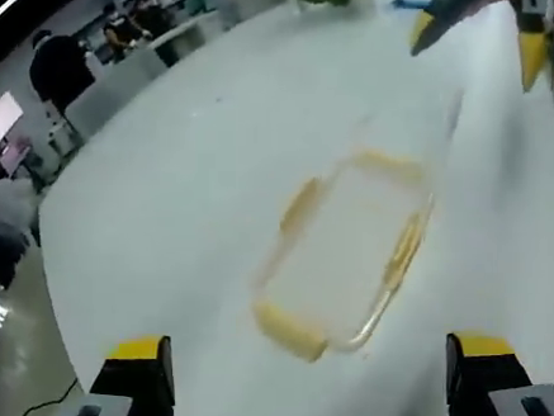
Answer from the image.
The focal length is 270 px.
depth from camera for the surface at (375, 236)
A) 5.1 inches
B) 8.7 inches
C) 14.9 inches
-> B
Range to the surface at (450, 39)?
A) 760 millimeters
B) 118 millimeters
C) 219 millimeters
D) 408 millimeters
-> D
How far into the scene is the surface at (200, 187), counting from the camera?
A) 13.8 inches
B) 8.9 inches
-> A
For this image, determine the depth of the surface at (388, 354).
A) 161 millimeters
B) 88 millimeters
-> A
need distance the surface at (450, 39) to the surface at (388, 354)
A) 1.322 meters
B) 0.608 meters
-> B
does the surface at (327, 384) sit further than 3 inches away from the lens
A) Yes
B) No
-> A
